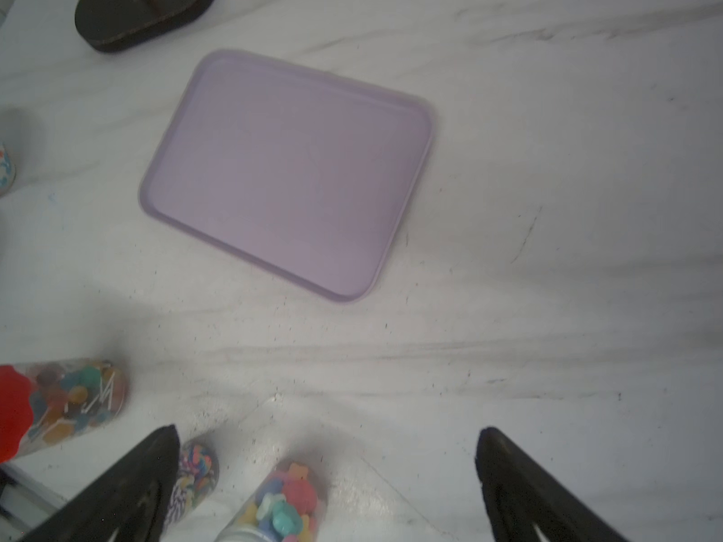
Is the camera closer to pixel (559, 51) than to pixel (304, 479)?
no
How far back from the lens is pixel (550, 295)? Roughly is fine. Write numbers in words.
thirty-one centimetres
Who's farther from the camera here, pixel (17, 338) or pixel (679, 423)?
pixel (17, 338)
What's the camera depth reading for pixel (407, 297)? Roughly is fine. Write numbers in words.
thirty-one centimetres
Not the pixel distance, the real one: how far is pixel (17, 338) from pixel (225, 228)? Roughly is fine. Write numbers in words.
thirty centimetres
